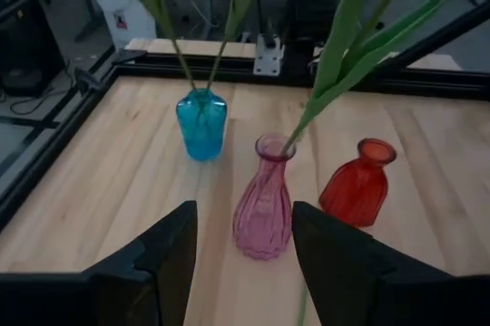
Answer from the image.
If pixels are streamed from the bottom row upward, does the leaf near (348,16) arrive before the red vase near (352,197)?
a. yes
b. no
Answer: b
Suppose a camera move to centre the red vase is too large. Which side of centre will the red vase end up on, left or right?
a. right
b. left
Answer: b
If this photo were mirrored horizontally, on which side of the red vase would the gripper appear, left or right?
a. left
b. right
Answer: b
When painting this scene from back to front, would the red vase be painted after the leaf?
a. yes
b. no
Answer: b
Which would a lidar pulse from the camera bounce back from sooner: the red vase or the leaf?
a. the red vase
b. the leaf
Answer: b
